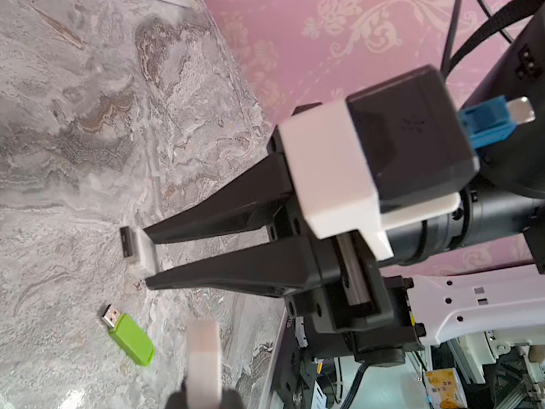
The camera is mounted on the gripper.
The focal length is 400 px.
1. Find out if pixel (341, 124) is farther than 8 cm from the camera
yes
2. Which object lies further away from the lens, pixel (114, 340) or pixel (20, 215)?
pixel (114, 340)
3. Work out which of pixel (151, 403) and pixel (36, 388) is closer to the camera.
pixel (36, 388)
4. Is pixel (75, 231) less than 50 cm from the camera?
yes
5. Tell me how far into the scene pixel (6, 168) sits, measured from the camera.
25.8 cm
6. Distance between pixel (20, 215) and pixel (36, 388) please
10.7 cm
